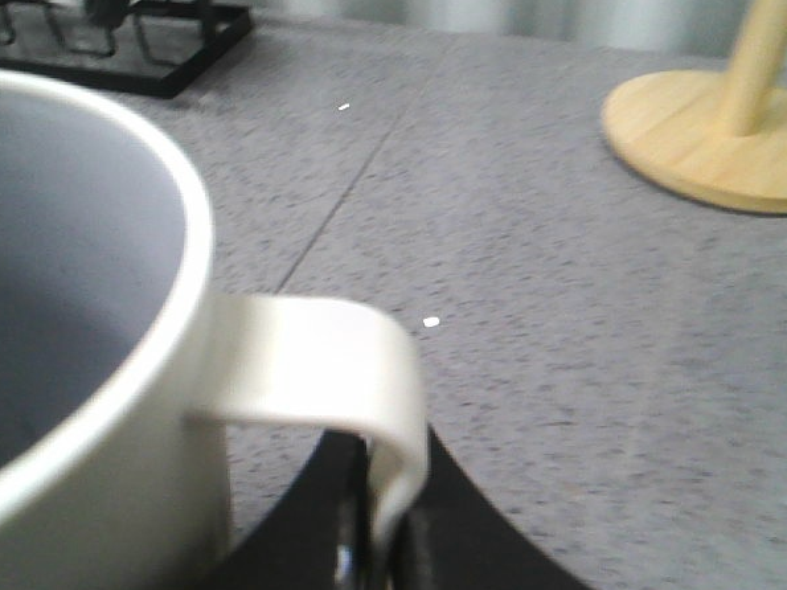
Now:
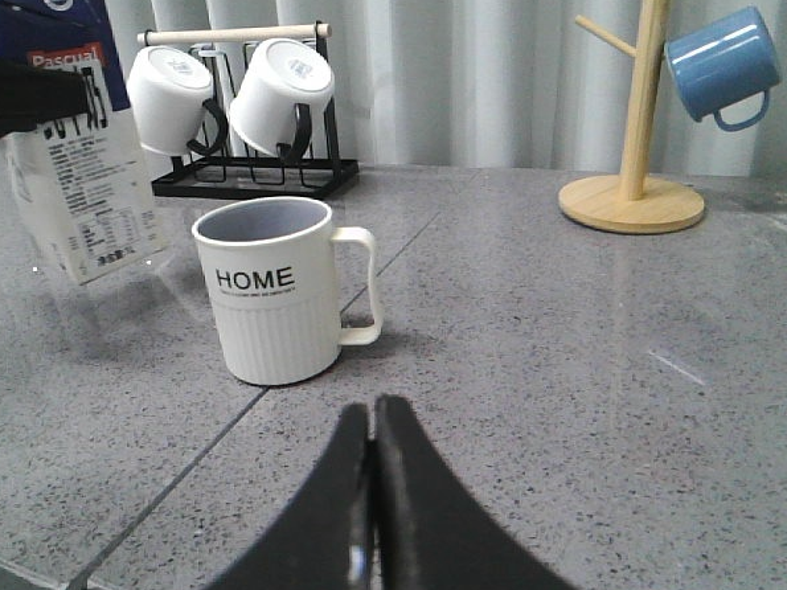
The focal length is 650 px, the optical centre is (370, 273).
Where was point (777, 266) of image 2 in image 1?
out of view
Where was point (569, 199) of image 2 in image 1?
[627, 125]
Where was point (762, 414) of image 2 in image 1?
out of view
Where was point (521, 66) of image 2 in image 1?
out of view
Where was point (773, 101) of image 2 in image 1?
out of view
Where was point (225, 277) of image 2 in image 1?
out of view
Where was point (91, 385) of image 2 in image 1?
out of view
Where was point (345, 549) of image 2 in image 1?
on the gripper
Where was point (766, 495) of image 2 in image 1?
out of view
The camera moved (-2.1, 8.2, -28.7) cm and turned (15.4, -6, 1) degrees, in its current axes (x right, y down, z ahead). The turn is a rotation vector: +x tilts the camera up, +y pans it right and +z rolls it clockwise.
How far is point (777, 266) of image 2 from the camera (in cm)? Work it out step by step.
Same point in image 1: out of view, so can't triangulate
Estimated depth: about 49.7 cm
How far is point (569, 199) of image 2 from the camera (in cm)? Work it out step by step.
Same point in image 1: (627, 125)
Lens distortion: small
Without the rotation = (627, 125) rotated by (-15.4, 6, -1) degrees = (701, 294)
Disparity in x = 701 - 569 = 132 px
Pixels from centre = 701 - 370 = 331 px
Depth = (focal length * move right - pixels from centre * move ahead) / disparity = (650 * (-2.1) - 331 * (-28.7)) / 132 = (-1365 - (-9499.7)) / 132 = 8134.7 / 132 = 61.6 cm
